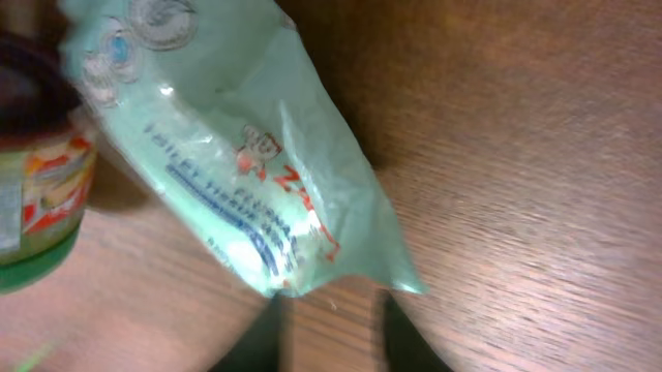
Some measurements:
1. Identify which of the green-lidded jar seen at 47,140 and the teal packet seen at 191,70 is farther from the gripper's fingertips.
The green-lidded jar.
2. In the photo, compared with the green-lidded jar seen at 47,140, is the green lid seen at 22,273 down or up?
Down.
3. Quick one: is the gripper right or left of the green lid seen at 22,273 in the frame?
Right.
